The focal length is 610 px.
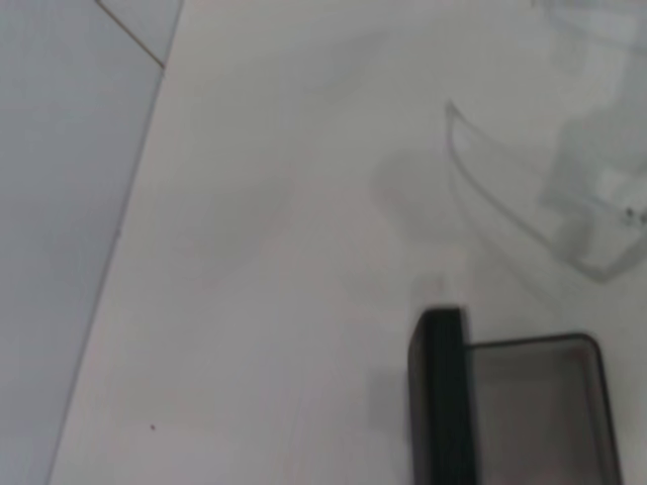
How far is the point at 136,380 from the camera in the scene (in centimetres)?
40.7

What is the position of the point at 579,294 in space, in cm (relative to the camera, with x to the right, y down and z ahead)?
(13.1, 2.5, 31.1)

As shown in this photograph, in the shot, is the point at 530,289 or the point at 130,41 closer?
the point at 530,289

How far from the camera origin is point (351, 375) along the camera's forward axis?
34.8 cm

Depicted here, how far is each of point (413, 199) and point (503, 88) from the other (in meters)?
0.082

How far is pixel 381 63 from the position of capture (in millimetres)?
400

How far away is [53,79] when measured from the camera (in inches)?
15.29

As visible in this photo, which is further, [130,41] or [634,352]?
[130,41]

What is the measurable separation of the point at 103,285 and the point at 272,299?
0.452ft

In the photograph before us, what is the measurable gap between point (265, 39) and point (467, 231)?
218 mm

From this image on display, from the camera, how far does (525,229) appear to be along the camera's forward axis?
330mm

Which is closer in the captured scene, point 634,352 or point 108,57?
point 634,352

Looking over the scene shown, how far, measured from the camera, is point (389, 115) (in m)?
0.382

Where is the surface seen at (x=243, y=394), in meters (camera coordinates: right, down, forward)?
(-0.045, 0.090, 0.373)

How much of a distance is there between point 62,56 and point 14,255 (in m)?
0.129

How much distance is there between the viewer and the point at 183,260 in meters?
0.423

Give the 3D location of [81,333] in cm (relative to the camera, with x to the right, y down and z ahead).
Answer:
(-16.1, 6.1, 42.5)

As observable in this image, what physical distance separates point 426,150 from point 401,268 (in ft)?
0.240

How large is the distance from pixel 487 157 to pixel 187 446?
0.812 ft

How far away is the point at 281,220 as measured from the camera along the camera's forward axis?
1.298 feet

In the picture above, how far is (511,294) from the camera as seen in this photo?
1.064ft
